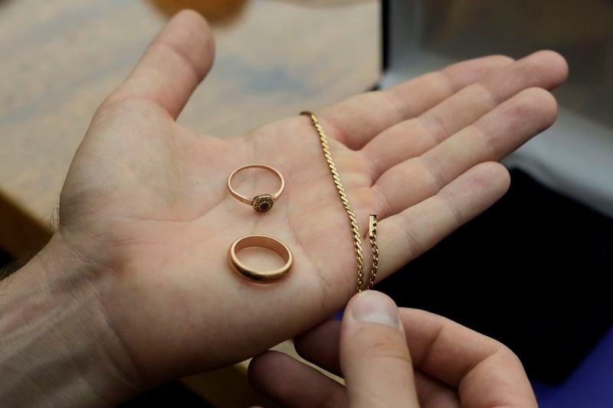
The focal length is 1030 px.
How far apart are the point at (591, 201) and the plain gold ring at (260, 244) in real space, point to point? The distance is about 17.2 centimetres.
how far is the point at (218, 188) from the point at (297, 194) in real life 2.8 centimetres
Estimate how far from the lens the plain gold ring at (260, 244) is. 34.3 centimetres, roughly.
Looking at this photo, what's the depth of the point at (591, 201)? I'd estimate 44.4 centimetres.
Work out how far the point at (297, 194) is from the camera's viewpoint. About 36.2 centimetres.
